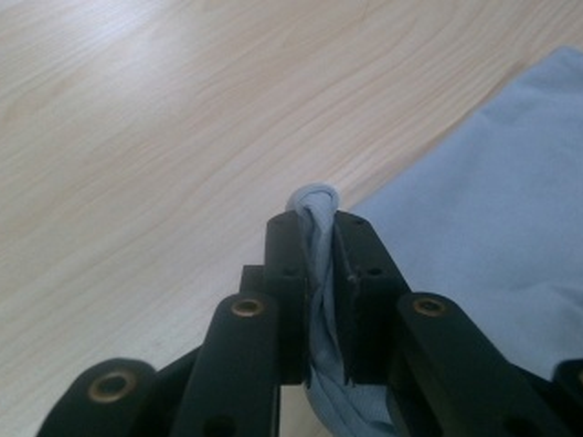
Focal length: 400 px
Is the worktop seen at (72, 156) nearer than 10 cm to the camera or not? No
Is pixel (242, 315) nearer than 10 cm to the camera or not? Yes
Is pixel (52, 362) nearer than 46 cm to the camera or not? Yes
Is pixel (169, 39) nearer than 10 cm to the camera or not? No
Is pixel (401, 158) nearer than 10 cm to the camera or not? No
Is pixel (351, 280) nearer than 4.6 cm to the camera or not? No
